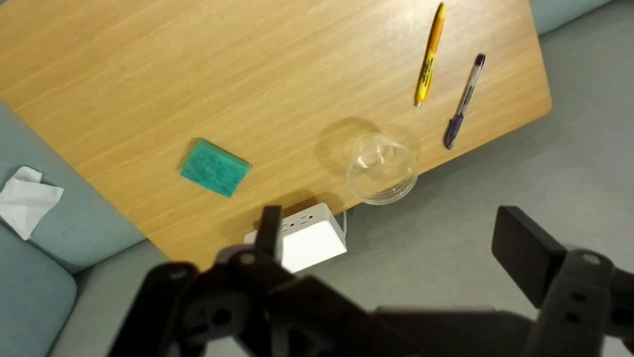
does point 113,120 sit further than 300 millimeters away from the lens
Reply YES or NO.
YES
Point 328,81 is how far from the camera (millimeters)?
I'd estimate 525 millimeters.
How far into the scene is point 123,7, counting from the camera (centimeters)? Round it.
Point 123,7 sits about 45 centimeters away.
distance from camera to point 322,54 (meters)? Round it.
I'd estimate 0.50 meters.
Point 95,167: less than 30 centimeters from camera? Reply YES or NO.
NO
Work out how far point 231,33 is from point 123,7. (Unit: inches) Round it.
Somewhere around 5 inches.
